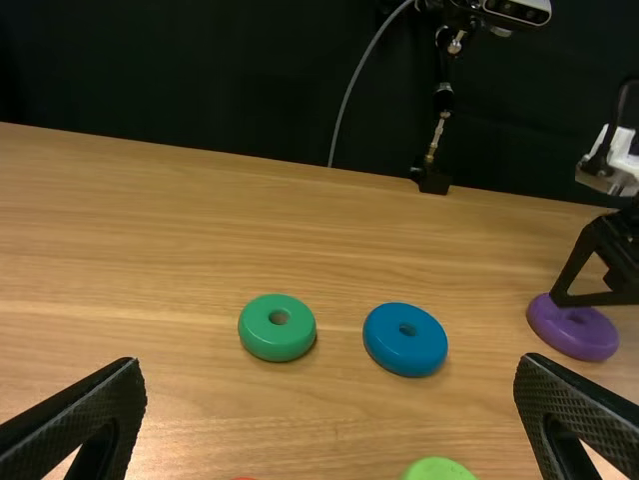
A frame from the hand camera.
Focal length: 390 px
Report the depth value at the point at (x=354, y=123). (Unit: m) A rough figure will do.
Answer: The depth is 0.69 metres.
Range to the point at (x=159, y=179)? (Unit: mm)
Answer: Estimated at 477 millimetres.
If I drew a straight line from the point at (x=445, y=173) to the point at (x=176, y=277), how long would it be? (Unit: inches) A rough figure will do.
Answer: Around 17 inches, point to point.
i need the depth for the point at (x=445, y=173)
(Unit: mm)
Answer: The camera is 599 millimetres from the point at (x=445, y=173).
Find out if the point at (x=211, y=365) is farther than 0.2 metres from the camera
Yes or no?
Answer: Yes
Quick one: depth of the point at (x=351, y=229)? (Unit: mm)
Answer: Depth: 462 millimetres.
